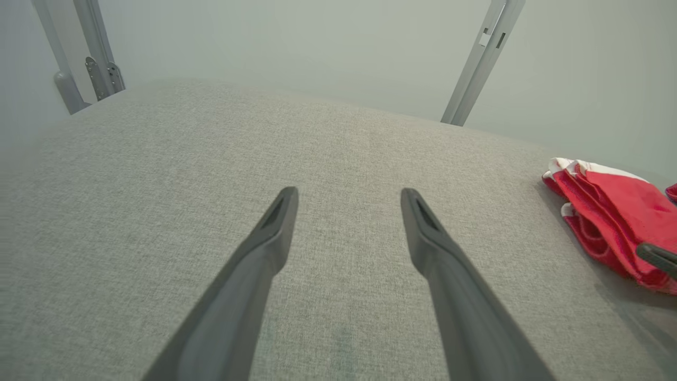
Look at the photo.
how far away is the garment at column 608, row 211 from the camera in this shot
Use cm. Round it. 23
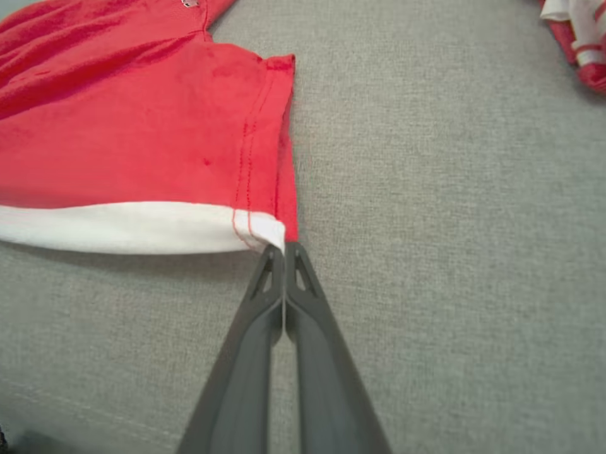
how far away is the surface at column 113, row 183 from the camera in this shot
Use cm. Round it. 17
